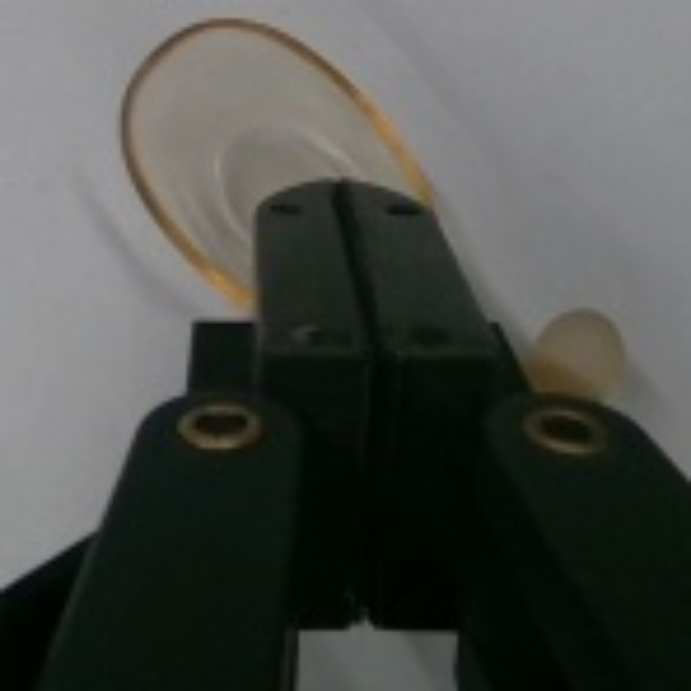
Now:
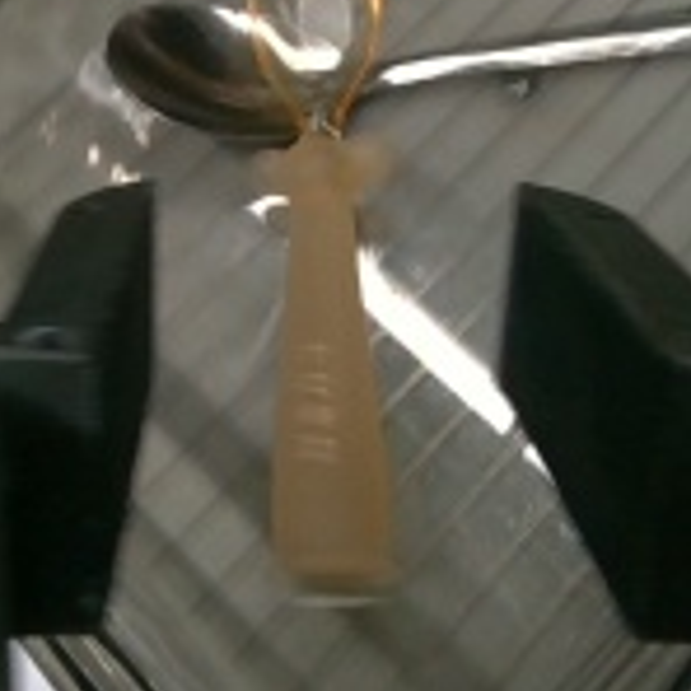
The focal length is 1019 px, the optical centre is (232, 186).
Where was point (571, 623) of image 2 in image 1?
out of view
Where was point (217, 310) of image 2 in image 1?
out of view
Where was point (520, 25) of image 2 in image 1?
out of view
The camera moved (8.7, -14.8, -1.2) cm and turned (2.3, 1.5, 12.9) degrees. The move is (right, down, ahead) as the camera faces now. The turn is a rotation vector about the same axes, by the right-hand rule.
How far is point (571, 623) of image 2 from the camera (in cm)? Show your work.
Match in image 1: out of view, so can't triangulate
Depth ≈ 16.1 cm
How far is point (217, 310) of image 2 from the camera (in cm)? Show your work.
Match in image 1: out of view, so can't triangulate
Depth ≈ 19.4 cm
